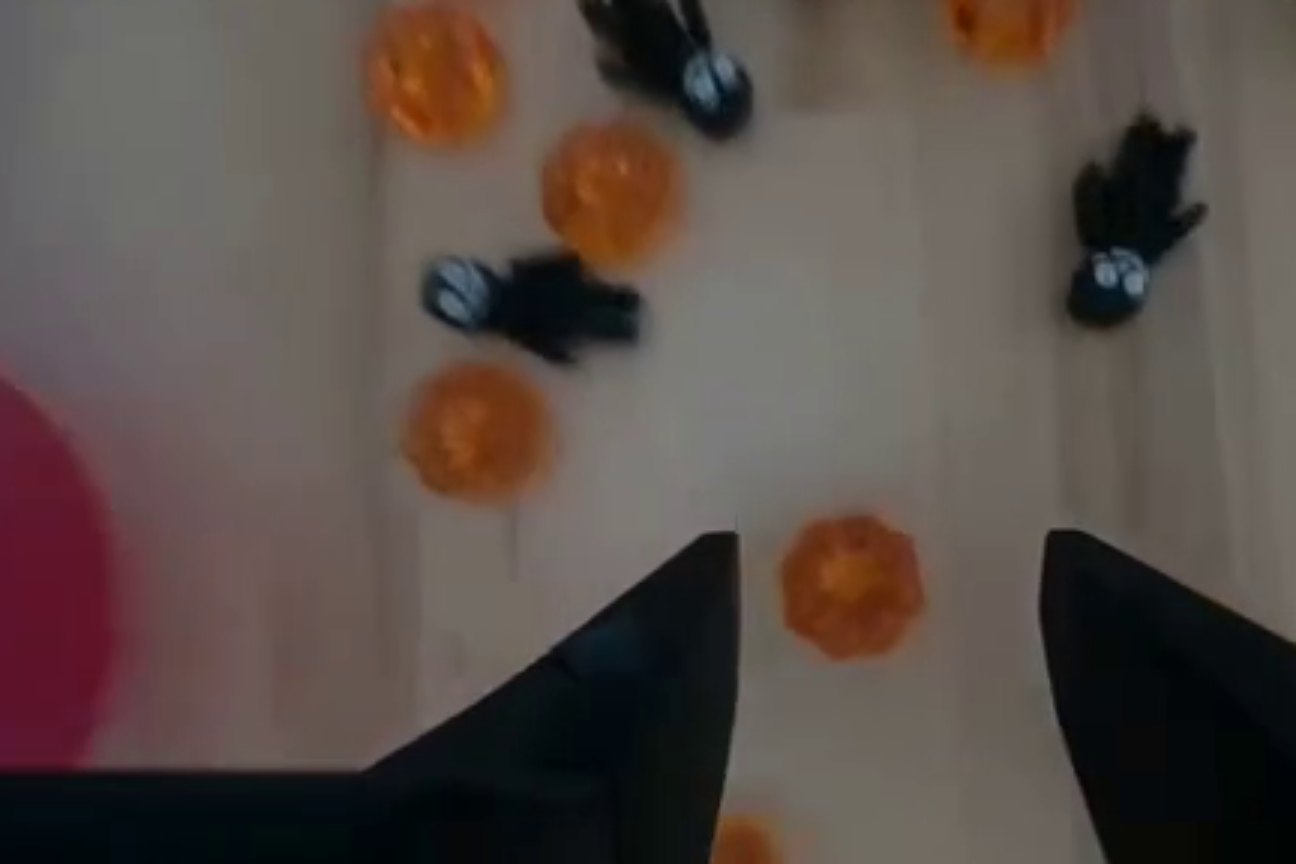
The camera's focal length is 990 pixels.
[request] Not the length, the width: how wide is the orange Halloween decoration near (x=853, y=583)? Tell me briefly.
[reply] The span of the orange Halloween decoration near (x=853, y=583) from edge to edge is 22 millimetres.
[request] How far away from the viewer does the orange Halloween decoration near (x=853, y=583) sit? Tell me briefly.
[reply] Looking through the camera, the orange Halloween decoration near (x=853, y=583) is about 161 millimetres away.
